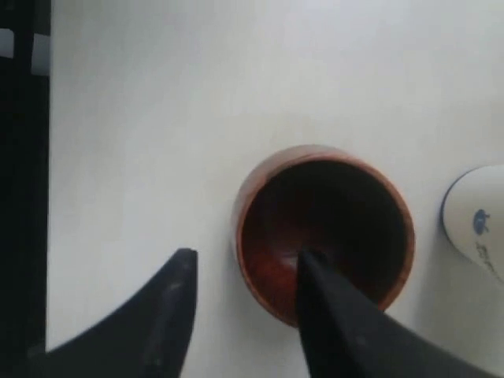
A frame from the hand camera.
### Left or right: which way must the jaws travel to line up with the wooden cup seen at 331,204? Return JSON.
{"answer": "right"}

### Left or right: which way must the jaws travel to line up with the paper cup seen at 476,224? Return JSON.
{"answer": "right"}

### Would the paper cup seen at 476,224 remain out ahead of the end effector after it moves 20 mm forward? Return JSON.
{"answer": true}

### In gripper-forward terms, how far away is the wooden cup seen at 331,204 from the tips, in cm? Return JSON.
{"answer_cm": 8.9}

